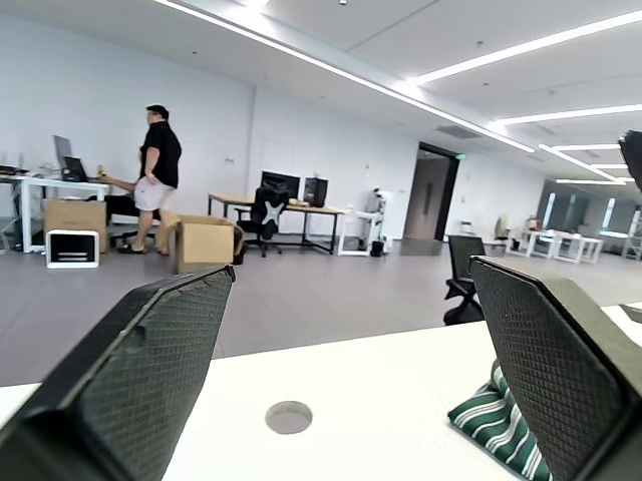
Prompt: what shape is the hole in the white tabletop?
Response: round

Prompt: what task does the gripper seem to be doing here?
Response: It's not clear, but the open gripper is over a white table near a striped cloth, so it may be about to handle the cloth.

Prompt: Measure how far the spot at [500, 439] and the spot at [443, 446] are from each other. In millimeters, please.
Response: 77 millimeters

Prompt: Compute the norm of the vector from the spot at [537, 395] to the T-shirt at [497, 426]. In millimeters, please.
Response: 412 millimeters

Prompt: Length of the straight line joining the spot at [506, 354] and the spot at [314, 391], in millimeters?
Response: 384 millimeters

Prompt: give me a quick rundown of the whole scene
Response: It's a big, bright office with white walls, a grey floor and strip lights on the ceiling. In front is a white table with a green and white striped cloth on it, and dark gripper fingers show at both sides. Further back there are desks with monitors, office chairs, cardboard boxes and a person in a black top and light shorts.

